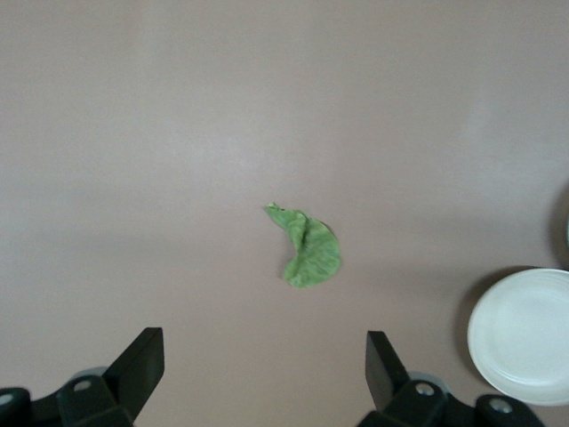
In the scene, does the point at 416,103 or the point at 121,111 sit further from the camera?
the point at 121,111

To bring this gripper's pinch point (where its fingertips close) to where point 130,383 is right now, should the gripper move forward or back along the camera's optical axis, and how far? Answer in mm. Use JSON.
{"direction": "back", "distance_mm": 45}

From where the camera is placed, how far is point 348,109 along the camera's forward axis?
517 mm

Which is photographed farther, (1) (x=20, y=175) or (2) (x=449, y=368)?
(1) (x=20, y=175)

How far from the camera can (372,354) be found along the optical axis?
0.137 meters

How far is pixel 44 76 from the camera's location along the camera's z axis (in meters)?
0.585

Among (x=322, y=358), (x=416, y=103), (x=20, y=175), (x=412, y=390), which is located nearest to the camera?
(x=412, y=390)

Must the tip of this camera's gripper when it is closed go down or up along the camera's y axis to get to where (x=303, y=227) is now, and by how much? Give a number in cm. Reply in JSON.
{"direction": "up", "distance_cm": 4.7}

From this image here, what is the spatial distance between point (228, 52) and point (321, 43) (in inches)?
5.72

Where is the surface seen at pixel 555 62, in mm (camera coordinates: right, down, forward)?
(369, -213, 471)

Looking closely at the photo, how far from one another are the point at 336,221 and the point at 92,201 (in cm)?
42.1

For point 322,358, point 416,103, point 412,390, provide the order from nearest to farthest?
point 412,390 → point 416,103 → point 322,358

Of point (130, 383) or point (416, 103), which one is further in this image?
point (416, 103)

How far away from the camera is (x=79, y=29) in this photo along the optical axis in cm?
56.8

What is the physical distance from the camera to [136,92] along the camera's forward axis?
22.18 inches

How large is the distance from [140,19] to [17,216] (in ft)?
1.353

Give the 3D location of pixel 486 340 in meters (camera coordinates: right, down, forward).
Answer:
(0.299, 0.184, 0.512)

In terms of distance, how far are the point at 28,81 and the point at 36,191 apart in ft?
0.623

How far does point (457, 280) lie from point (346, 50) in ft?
1.257

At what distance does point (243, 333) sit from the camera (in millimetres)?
577

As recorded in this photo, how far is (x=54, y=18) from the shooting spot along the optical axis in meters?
0.572

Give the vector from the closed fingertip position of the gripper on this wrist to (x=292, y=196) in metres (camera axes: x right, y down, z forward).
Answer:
(0.018, -0.095, 0.378)

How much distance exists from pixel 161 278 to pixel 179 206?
5.09 inches

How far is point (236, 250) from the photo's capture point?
0.564 meters

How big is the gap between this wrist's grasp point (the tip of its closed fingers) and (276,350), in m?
0.436

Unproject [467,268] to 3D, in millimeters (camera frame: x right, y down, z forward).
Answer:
(270, 76, 513)

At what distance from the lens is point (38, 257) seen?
0.621 m
